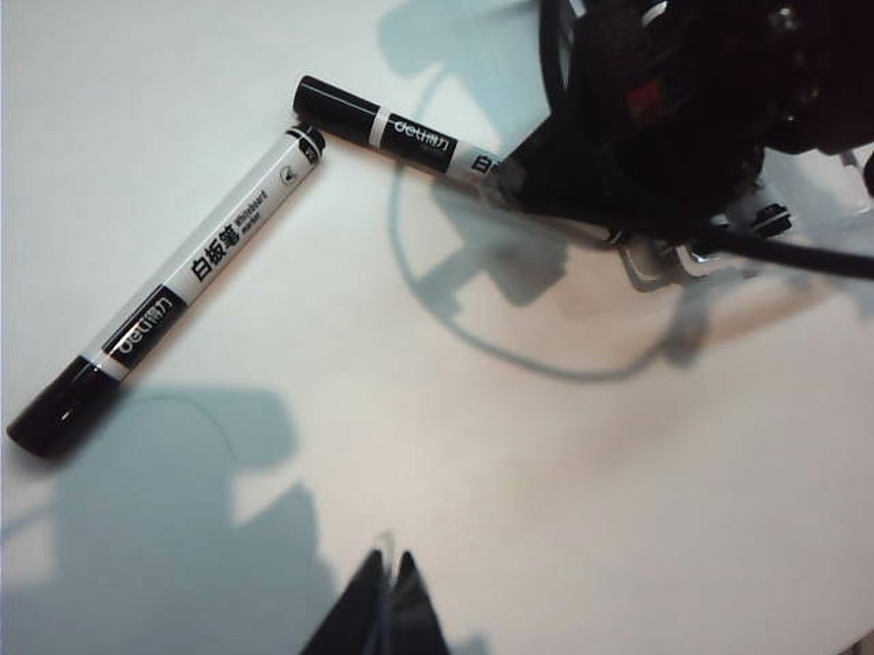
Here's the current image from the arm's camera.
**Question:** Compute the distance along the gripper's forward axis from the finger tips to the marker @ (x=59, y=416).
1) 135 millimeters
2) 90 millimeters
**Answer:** 2

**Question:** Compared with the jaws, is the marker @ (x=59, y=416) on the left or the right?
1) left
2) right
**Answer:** 1

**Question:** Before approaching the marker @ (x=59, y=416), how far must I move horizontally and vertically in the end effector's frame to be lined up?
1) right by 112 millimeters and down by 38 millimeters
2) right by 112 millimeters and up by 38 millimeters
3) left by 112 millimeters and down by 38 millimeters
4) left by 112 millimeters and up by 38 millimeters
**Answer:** 3

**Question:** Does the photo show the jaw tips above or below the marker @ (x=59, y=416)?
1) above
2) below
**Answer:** 2

